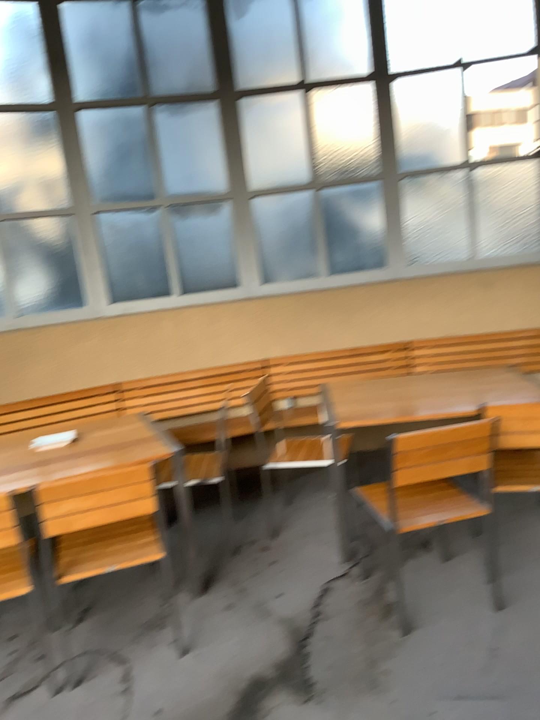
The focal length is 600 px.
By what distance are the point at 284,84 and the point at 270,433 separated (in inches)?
101

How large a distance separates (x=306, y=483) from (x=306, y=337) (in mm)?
1071

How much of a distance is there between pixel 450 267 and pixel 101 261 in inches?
102

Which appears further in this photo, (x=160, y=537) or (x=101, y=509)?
(x=160, y=537)

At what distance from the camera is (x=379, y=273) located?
4.57 metres

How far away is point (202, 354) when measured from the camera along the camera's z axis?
4.40 m

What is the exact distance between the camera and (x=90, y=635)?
2.64 m

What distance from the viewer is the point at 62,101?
4.07 metres

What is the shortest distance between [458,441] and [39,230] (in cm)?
318

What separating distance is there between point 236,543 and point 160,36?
3.45 meters

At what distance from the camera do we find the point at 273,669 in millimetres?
2316

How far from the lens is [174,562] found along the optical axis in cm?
319

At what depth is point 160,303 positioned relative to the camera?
4.42 meters

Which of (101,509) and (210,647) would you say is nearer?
(101,509)

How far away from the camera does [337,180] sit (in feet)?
14.7

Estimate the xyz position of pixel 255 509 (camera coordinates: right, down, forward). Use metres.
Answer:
(-0.08, 1.01, 3.84)

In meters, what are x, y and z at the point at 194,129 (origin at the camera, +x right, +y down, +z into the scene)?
(-0.54, -1.62, 4.34)

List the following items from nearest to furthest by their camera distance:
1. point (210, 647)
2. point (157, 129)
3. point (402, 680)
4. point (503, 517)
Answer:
1. point (402, 680)
2. point (210, 647)
3. point (503, 517)
4. point (157, 129)

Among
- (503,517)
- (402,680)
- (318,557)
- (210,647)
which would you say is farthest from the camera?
(503,517)

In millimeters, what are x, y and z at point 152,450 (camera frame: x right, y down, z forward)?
(-526, 441, 2689)

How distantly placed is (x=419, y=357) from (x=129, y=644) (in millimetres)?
2809

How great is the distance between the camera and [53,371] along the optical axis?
4.11 metres
